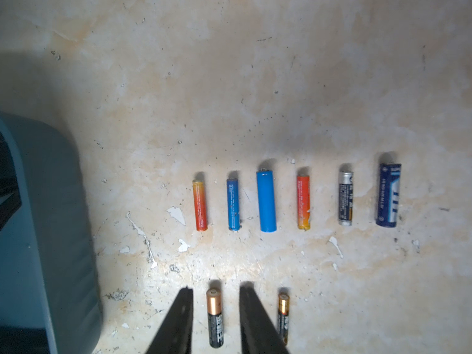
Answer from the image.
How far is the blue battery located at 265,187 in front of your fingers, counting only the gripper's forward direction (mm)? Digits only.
90
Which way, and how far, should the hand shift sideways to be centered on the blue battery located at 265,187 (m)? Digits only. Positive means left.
-0.05
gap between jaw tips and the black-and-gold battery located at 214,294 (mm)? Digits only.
104
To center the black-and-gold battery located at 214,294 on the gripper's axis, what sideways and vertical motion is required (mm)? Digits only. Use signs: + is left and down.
-6, 82
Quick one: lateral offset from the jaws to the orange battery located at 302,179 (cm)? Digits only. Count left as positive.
-8
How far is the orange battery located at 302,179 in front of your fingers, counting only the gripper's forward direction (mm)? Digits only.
93
